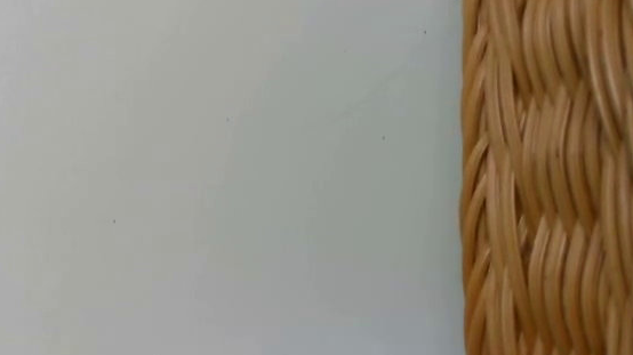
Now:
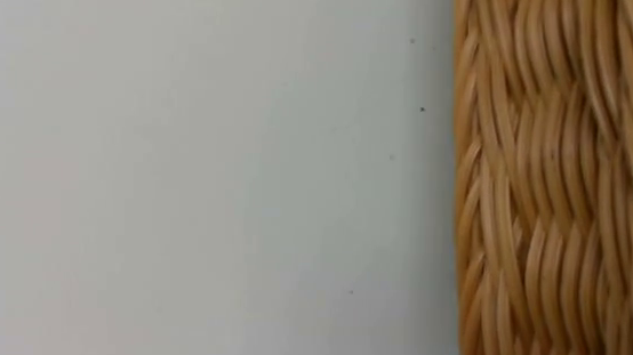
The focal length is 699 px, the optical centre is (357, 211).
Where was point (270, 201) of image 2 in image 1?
[320, 52]
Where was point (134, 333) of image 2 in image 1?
[211, 133]
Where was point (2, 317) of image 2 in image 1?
[120, 101]
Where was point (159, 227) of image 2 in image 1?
[234, 57]
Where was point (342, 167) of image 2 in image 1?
[381, 34]
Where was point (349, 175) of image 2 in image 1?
[387, 41]
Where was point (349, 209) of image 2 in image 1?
[385, 69]
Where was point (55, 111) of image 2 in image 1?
out of view
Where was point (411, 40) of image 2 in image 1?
out of view
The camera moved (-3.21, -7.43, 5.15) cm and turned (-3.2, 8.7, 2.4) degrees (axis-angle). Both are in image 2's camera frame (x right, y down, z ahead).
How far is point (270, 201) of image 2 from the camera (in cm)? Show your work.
Same point in image 1: (320, 52)
Lens distortion: small
With the camera's turn undone = (320, 52) rotated by (3.2, -8.7, -2.4) degrees = (203, 11)
Shift in y = 11 − 201 = -190 px
Pixels from centre = 11 − 211 = -200 px
Depth = (focal length × move down − pixels from centre × move ahead) / shift = (699 × (-7.43) − (-200) × 5.15) / (-190) = (-5193.57 − (-1030)) / (-190) = -4163.57 / (-190) = 21.9 cm
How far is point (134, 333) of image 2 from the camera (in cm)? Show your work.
Same point in image 1: (211, 133)
Lens distortion: small
With the camera's turn undone = (211, 133) rotated by (3.2, -8.7, -2.4) degrees = (90, 97)
Shift in y = 97 − 333 = -236 px
Pixels from centre = 97 − 211 = -114 px
Depth = (focal length × move down − pixels from centre × move ahead) / shift = (699 × (-7.43) − (-114) × 5.15) / (-236) = (-5193.57 − (-587.1)) / (-236) = -4606.47 / (-236) = 19.5 cm
